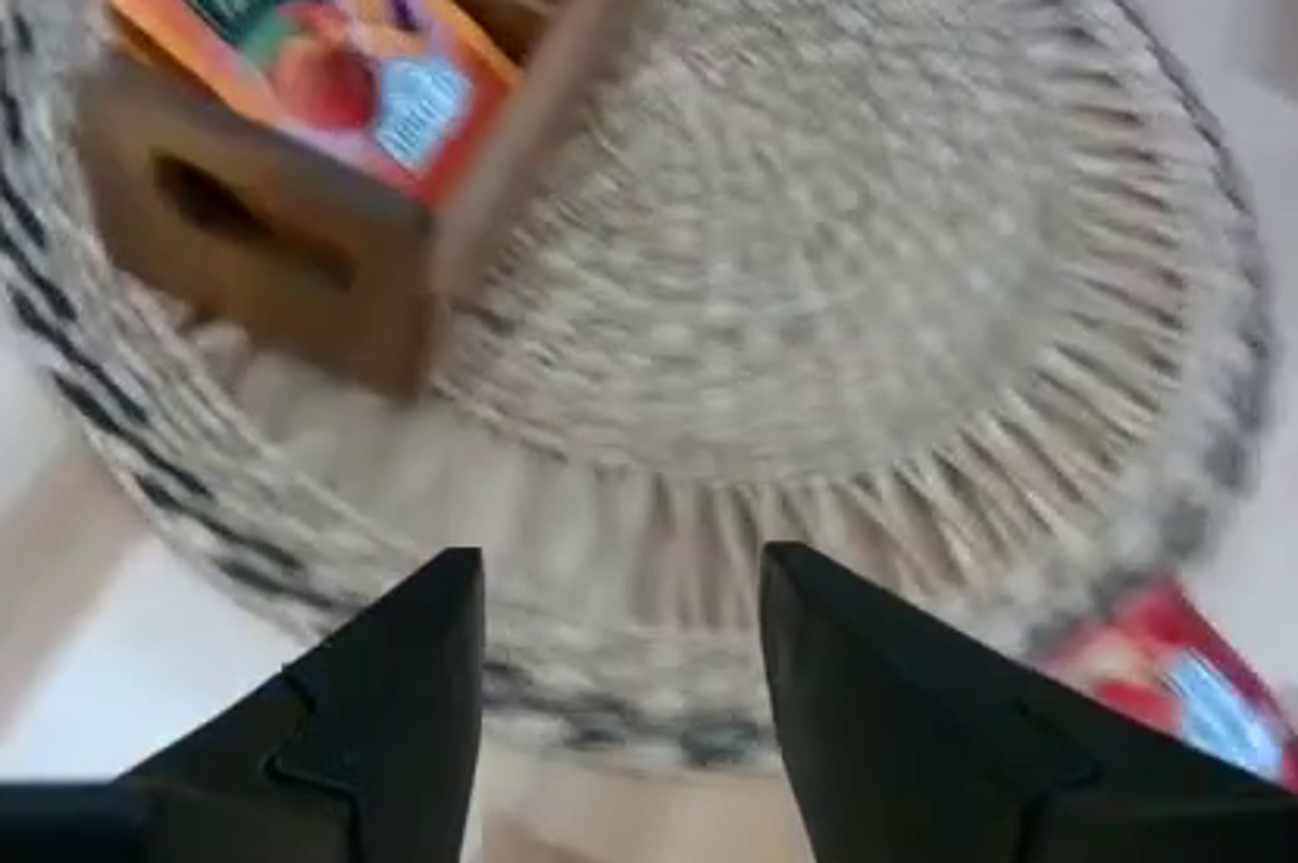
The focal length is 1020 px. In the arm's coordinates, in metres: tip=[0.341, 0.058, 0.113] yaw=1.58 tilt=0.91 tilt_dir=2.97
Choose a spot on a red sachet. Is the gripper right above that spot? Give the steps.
Red sachet: at (1152, 664)
Where the gripper would land: (467, 796)
Gap right in the picture ≈ 0.161 m
Gap up in the picture ≈ 0.033 m
Picture right, in the arm's axes = (cos(yaw), sin(yaw)) = (cos(1.58), sin(1.58)) = (-0.009, 1.000)
Picture up, in the arm's axes = (-sin(yaw), cos(yaw)) = (-1.000, -0.009)
Move = gap right × picture right + gap up × picture up = 0.161 × (-0.009, 1.000) + 0.033 × (-1.000, -0.009) = (-0.034, 0.161) m
Target = tip + move = (0.341, 0.058) + (-0.034, 0.161) = (0.307, 0.219) m
Distance to move = √((-0.034)² + 0.161²) = 0.165 m
Lined up (within 0.02 m)? 0.165 ≥ 0.02, so no
